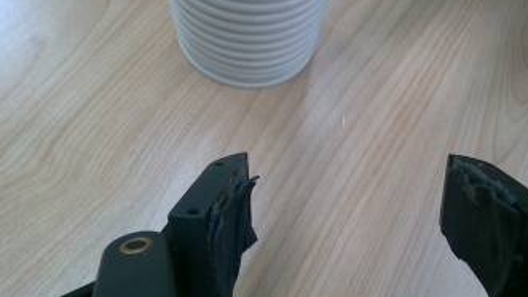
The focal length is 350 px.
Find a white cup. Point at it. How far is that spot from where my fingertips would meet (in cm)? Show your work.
Where the fingertips would meet: at (343, 180), depth ~ 11.2 cm
White cup: at (248, 24), depth ~ 13.5 cm
Ahead = object depth - fingertip depth = 13.5 - 11.2 = 2.3 cm
Right of the fingertips ~ -3.5 cm
Down from the fingertips ~ -6.1 cm
Straight-line distance = sqrt(ahead**2 + right**2 + down**2) = sqrt(2.3**2 + (-3.5)**2 + (-6.1)**2) = 7.4 cm
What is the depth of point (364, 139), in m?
0.17
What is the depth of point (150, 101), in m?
0.16
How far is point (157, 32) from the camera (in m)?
0.17
